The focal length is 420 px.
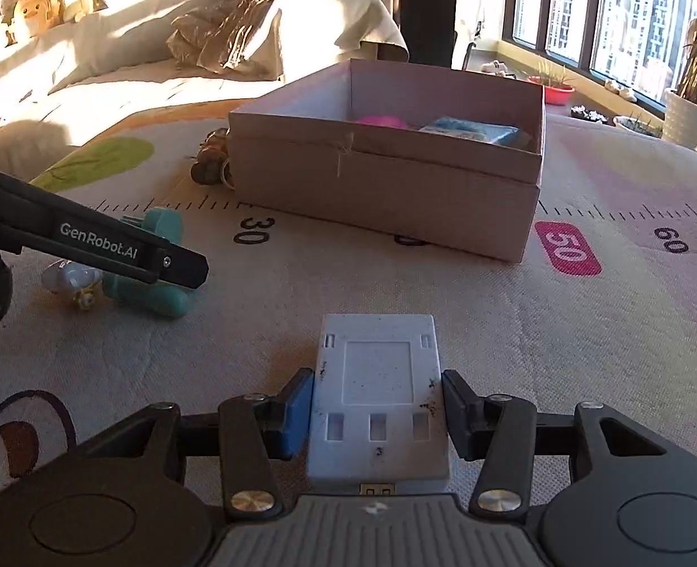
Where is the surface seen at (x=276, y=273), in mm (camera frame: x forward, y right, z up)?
(231, -40, 5)

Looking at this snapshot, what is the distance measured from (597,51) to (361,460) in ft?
11.026

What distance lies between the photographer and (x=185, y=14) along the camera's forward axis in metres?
1.056

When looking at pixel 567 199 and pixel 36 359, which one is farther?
pixel 567 199

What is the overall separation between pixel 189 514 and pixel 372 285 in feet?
0.580

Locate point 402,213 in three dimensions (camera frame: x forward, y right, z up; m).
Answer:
(0.240, 0.031, 0.041)

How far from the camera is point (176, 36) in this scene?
1.071 m

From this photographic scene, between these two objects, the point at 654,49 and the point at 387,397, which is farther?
the point at 654,49

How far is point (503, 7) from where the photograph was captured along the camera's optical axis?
323.7 centimetres

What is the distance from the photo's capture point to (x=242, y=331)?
0.198 m

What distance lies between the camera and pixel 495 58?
3301 mm

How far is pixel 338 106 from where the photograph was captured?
0.387 meters

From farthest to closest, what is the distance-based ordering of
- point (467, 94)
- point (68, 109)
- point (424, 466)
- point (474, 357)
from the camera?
point (68, 109) > point (467, 94) > point (474, 357) > point (424, 466)

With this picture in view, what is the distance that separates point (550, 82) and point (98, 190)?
2943mm

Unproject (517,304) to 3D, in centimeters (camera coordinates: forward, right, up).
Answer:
(20.6, 8.8, -1.1)

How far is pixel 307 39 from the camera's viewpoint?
0.846 meters

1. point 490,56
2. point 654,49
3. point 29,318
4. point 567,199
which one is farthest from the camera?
point 490,56

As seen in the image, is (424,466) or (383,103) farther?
(383,103)

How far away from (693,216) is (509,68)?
3.425 meters

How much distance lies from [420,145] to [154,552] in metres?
0.210

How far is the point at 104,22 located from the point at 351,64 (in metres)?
1.483

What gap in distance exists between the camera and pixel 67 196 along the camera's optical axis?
0.324 metres

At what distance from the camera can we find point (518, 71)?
9.557 ft
